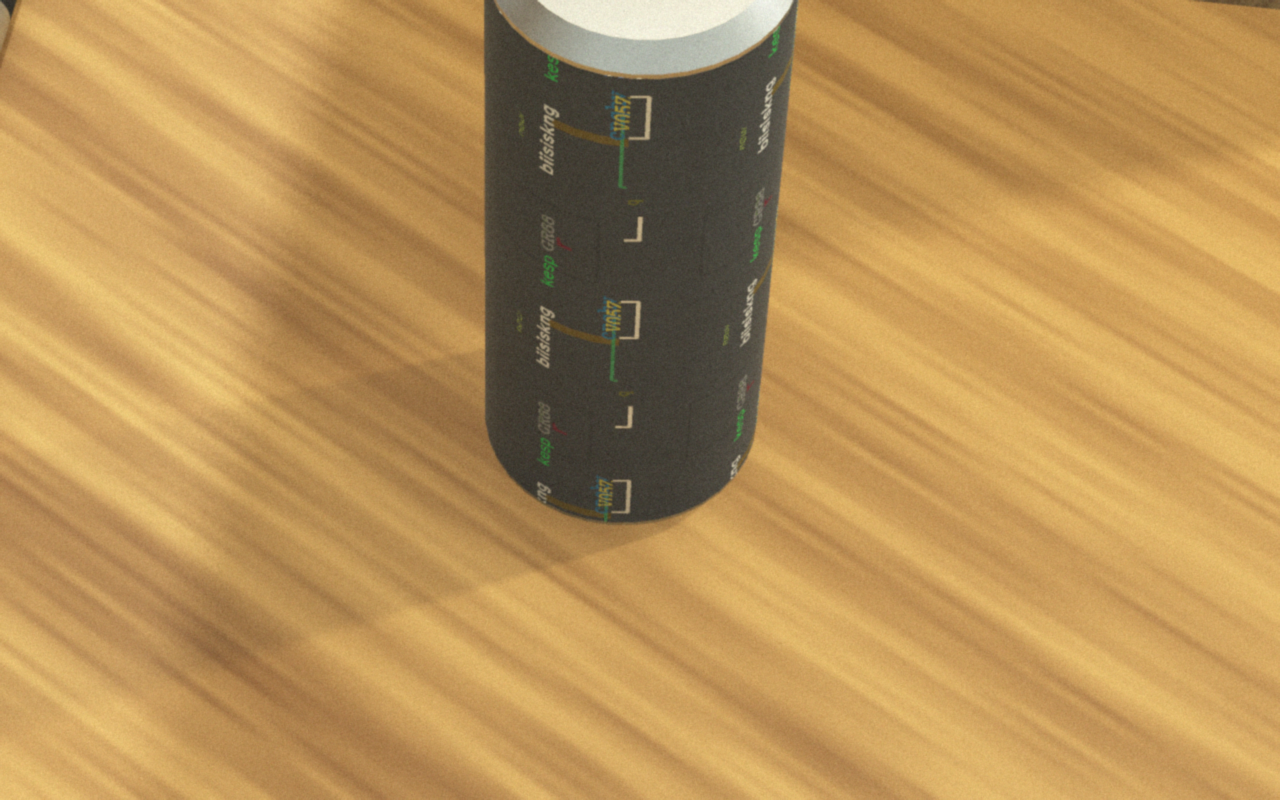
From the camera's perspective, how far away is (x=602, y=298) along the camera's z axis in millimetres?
613

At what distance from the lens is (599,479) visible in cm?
65.6

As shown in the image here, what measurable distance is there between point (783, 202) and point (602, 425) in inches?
3.93

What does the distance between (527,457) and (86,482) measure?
8.7 centimetres

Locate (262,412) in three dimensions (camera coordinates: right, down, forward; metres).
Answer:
(-0.074, 0.002, 0.686)

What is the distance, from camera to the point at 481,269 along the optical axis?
710 millimetres

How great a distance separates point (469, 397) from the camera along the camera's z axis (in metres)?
0.69

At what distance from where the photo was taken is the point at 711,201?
597 mm

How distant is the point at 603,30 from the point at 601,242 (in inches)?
1.86

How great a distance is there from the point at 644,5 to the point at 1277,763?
19.0cm

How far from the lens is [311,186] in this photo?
72.2cm

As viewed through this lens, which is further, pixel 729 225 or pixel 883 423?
pixel 883 423

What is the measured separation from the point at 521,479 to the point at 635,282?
7.3 cm

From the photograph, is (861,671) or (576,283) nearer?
(576,283)

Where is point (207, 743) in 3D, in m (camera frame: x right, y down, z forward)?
(-0.079, 0.063, 0.639)

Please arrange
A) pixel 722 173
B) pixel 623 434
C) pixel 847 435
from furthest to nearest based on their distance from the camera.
pixel 847 435, pixel 623 434, pixel 722 173

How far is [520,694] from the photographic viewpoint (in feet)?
2.12

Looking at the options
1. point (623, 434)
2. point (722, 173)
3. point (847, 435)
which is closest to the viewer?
point (722, 173)

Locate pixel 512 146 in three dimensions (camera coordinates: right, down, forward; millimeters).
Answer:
(-22, -43, 597)

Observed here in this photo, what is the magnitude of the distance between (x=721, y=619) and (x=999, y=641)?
2.07 inches

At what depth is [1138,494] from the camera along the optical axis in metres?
0.68

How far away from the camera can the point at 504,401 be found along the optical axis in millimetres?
657
